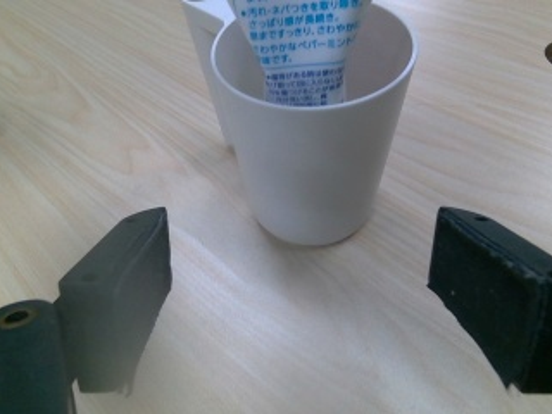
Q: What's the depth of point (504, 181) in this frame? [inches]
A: 8.5 in, roughly.
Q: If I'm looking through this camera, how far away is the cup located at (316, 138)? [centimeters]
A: Depth: 13.0 cm.
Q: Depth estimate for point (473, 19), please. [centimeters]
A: Roughly 31.7 cm from the viewpoint.
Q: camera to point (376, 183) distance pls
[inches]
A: 6.9 in, roughly.
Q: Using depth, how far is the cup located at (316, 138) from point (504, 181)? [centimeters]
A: 14.6 cm or so.
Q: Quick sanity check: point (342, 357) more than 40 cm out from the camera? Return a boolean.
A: False
